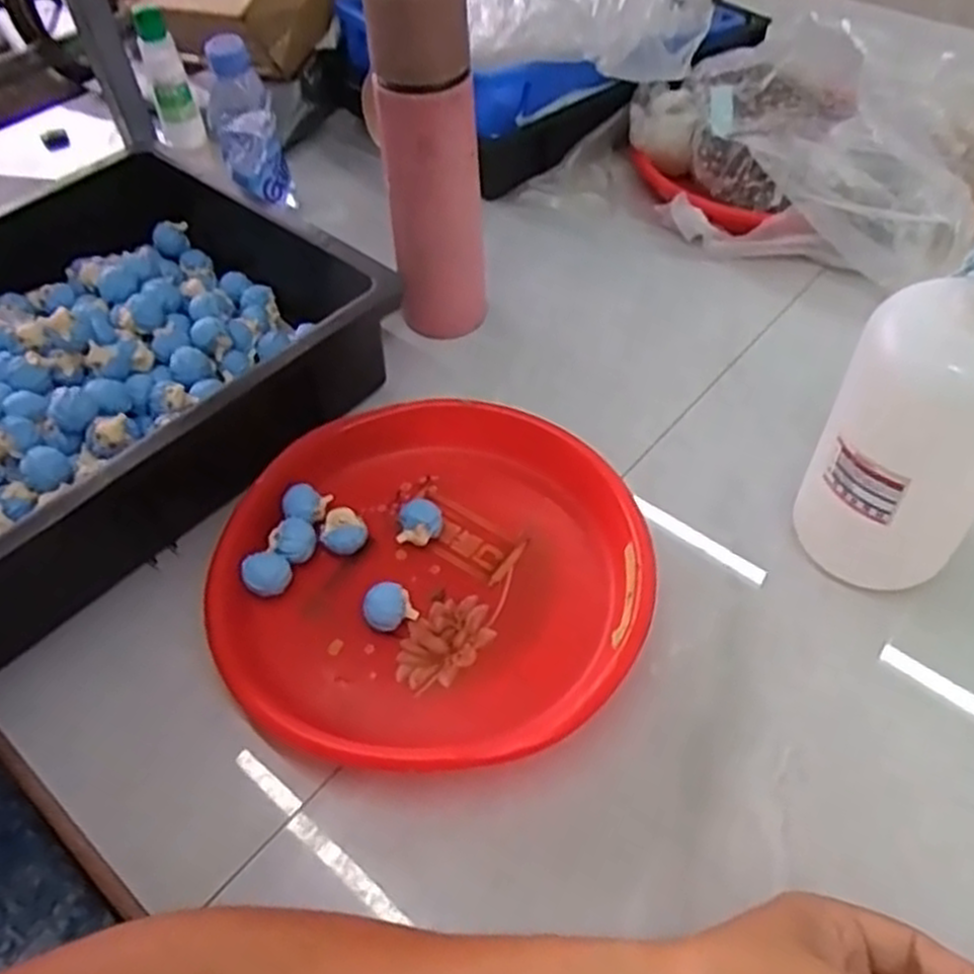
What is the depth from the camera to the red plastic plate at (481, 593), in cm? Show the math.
Edge pixels: (205, 584), (657, 584)
Real size parallel to the image plane ≈ 27.4 cm
Size in the image = 657 - 205 = 452 px
Focal length ≈ 810 px
Depth = focal length × real size / size in the image = 810 × 27.4 / 452 = 49.1 cm
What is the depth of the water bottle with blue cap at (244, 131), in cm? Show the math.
Edge pixels: (220, 33), (265, 202)
Real size parallel to the image plane ≈ 14.8 cm
Size in the image = √((265 - 220)² + (202 - 33)²) = 175 px
Depth = focal length × real size / size in the image = 810 × 14.8 / 175 = 68.5 cm
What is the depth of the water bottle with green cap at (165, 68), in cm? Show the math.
Edge pixels: (145, 4), (189, 149)
Real size parallel to the image plane ≈ 14.8 cm
Size in the image = √((189 - 145)² + (149 - 4)²) = 152 px
Depth = focal length × real size / size in the image = 810 × 14.8 / 152 = 78.9 cm
